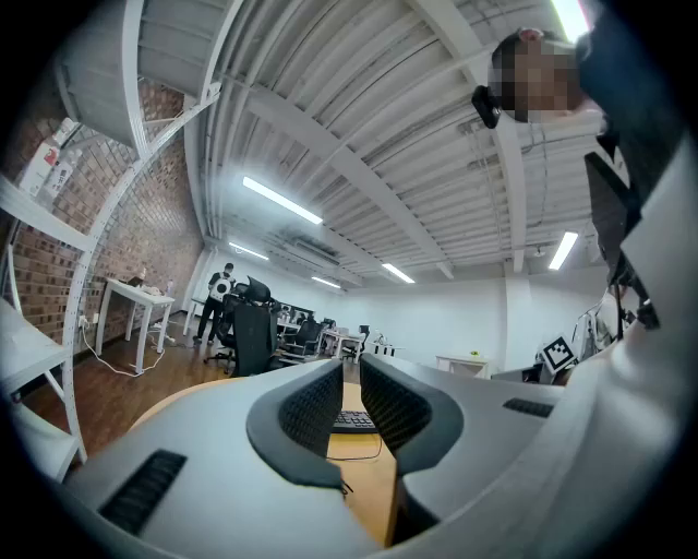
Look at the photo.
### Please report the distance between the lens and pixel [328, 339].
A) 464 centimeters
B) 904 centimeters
A

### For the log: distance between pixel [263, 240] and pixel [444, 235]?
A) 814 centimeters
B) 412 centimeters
B

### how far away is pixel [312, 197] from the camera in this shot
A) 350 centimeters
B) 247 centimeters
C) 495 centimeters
B

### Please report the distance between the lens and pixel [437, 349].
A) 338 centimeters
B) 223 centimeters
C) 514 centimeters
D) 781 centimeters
A

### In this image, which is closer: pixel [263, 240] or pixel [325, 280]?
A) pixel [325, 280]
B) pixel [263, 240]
B

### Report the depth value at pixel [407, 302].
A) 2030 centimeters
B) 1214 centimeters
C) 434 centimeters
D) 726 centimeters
C

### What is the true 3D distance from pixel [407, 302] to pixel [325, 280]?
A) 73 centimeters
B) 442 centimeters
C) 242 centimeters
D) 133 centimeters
C

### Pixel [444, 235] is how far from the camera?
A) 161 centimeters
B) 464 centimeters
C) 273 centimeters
C

